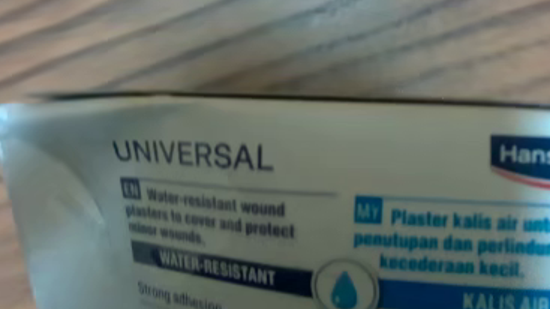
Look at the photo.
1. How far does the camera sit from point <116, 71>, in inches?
About 5.4 inches.
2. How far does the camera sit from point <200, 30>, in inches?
About 5.3 inches.
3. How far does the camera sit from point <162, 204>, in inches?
About 2.2 inches.
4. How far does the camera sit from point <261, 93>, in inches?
About 5.3 inches.
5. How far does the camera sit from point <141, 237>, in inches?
About 2.3 inches.
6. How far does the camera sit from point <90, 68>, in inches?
About 5.4 inches.
